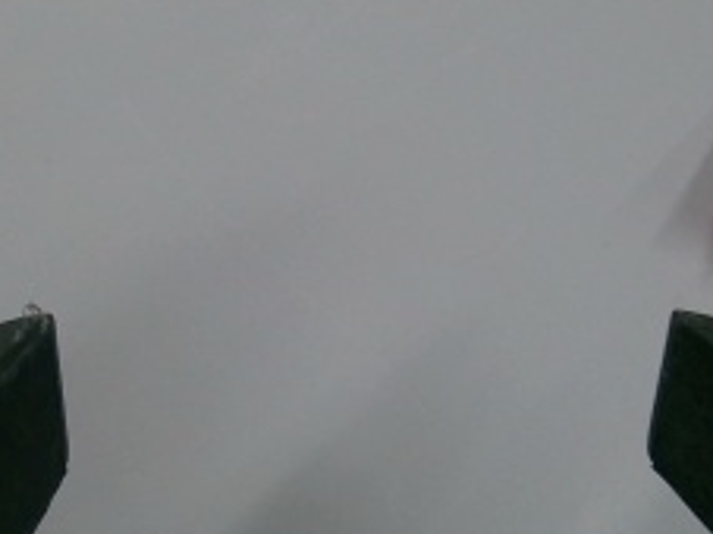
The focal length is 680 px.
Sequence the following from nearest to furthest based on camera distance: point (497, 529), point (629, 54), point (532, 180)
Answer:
point (497, 529) → point (532, 180) → point (629, 54)

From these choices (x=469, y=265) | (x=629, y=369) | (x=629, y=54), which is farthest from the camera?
(x=629, y=54)

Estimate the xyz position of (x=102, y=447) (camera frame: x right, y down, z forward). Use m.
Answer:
(-0.061, 0.043, 0.156)

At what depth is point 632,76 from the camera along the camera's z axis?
0.247m

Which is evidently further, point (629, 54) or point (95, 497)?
point (629, 54)

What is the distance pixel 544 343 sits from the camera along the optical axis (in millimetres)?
177

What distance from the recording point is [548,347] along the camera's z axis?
0.579ft

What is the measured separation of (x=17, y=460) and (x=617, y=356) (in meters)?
0.144

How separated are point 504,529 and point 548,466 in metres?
0.019

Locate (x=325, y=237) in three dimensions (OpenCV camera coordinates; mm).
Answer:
(-10, -8, 199)

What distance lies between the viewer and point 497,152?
0.730 feet

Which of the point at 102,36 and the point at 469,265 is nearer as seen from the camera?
the point at 469,265

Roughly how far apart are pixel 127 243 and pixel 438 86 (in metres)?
0.119

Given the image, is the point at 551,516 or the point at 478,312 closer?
the point at 551,516

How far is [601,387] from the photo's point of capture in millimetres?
169

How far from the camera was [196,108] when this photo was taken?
0.775 ft

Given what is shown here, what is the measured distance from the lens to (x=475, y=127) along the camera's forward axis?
23.0cm

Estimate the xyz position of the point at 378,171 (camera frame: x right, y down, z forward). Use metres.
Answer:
(0.006, -0.029, 0.216)

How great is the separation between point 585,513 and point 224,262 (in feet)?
0.365

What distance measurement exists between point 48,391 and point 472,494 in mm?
100

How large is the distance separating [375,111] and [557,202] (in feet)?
0.223

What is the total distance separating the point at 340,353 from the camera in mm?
174

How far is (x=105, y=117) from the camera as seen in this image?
0.233 meters
